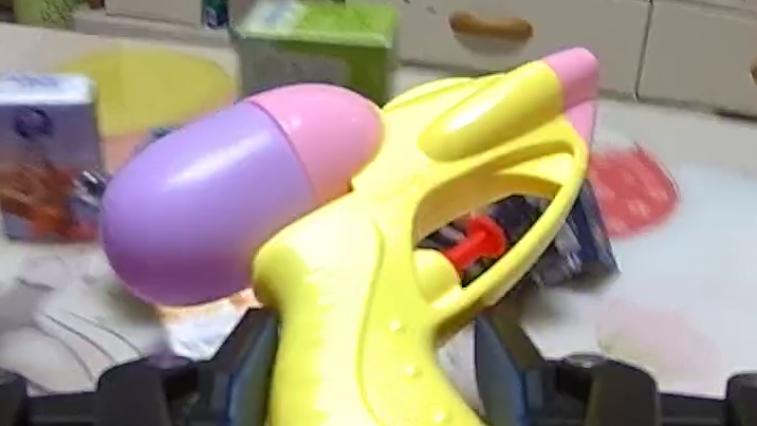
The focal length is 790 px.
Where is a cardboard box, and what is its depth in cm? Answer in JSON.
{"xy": [289, 42], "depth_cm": 31.9}
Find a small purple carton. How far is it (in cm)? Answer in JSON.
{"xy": [36, 118], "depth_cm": 27.8}
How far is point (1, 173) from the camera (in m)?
0.288
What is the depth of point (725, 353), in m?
0.268
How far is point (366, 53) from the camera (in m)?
0.319
